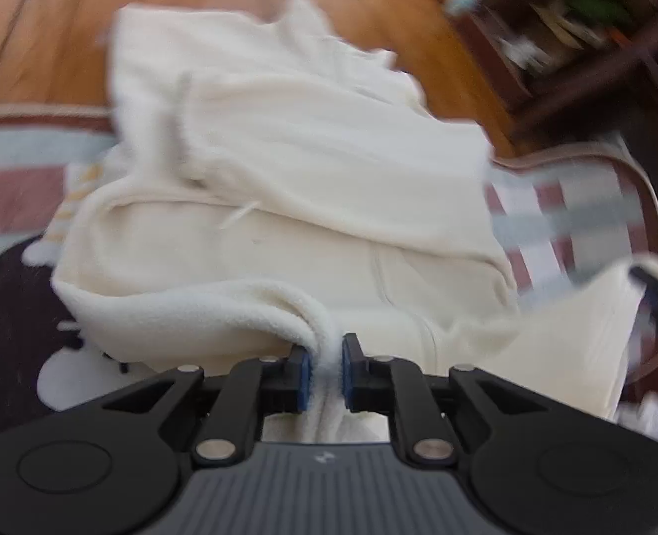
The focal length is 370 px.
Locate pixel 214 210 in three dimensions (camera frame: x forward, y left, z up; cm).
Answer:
(25.2, 8.2, 4.0)

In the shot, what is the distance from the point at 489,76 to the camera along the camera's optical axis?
0.815 meters

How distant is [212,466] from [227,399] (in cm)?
2.3

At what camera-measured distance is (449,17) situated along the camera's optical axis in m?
0.859

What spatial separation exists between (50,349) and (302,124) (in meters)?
0.264

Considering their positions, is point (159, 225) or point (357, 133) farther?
point (357, 133)

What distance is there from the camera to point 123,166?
22.2cm

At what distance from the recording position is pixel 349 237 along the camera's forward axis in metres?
0.308

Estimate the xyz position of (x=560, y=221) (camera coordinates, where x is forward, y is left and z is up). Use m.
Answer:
(0.664, -0.488, 0.097)

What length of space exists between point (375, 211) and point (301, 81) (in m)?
0.139

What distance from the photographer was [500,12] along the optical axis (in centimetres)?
83.2

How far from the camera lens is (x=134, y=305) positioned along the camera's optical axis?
142mm

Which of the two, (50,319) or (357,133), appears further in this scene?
(357,133)

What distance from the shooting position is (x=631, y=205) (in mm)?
548

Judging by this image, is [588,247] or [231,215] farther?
[588,247]

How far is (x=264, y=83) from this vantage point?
0.944 feet

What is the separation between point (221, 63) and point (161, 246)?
19.9 cm

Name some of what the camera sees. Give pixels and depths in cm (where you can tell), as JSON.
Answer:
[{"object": "wooden floor", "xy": [45, 13]}, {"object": "checked rug", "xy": [20, 197], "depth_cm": 19.3}, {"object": "cream fleece garment", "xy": [298, 187], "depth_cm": 28.6}]
